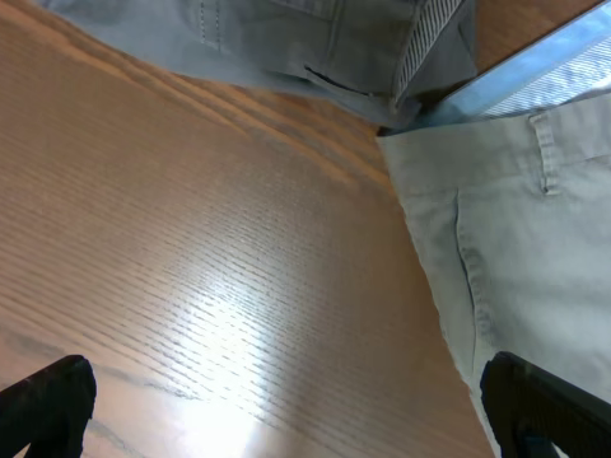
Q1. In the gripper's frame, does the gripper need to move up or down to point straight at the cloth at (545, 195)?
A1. down

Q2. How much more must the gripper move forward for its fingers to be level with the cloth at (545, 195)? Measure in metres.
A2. about 0.179 metres

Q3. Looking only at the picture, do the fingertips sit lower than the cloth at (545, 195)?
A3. yes

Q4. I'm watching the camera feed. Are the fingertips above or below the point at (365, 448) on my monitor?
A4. above

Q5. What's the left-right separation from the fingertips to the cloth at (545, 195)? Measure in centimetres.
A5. right by 16.6 centimetres

